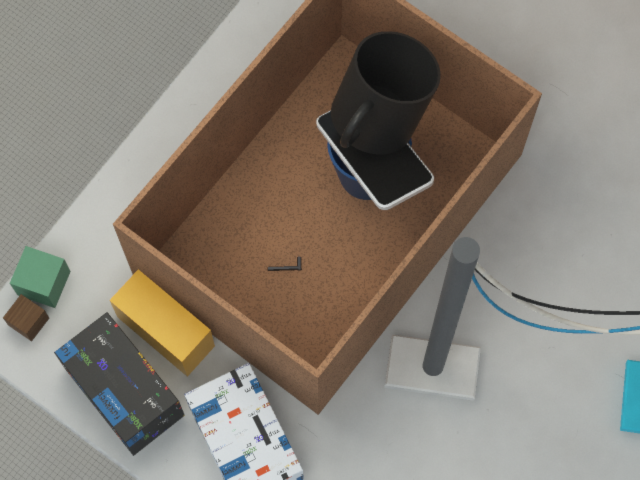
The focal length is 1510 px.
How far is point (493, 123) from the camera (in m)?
1.690
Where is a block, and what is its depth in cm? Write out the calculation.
Position in the image: (162, 322)
Edges: (121, 287), (203, 357)
Size in the image = √((203 - 121)² + (357 - 287)²) = 108 px
True size ≈ 11.7 cm
Distance = focal length × true size / size in the image = 1510 × 11.7 / 108 = 163.6 cm
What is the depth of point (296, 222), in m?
1.697
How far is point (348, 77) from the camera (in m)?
1.539
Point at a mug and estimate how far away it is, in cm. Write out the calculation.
Position in the image: (391, 77)
Edges: (360, 149), (410, 37)
Size in the image = √((410 - 360)² + (149 - 37)²) = 123 px
True size ≈ 12.7 cm
Distance = focal length × true size / size in the image = 1510 × 12.7 / 123 = 155.9 cm
